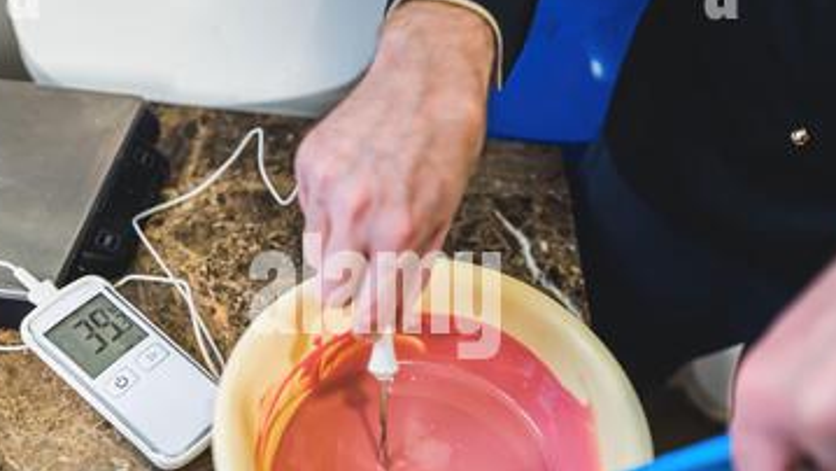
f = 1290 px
Input: Please give distance of point <825, 171> from the digital thermometer at <124, 369>.
Output: 452 millimeters
Input: Let me know the depth of the digital thermometer.
Output: 767 millimeters
Input: Depth to point <168, 313>, please.
Output: 820 millimeters
Input: Could you estimate how far point <180, 390> is from the camera?
Output: 761 millimeters
Input: what depth is point <655, 173> at
Output: 910 millimeters
Input: If I'm looking through this camera, how far away is point <825, 171>?
Output: 812 millimeters
Input: what is distance between point <180, 390> and point <168, 313>
Output: 76 millimeters
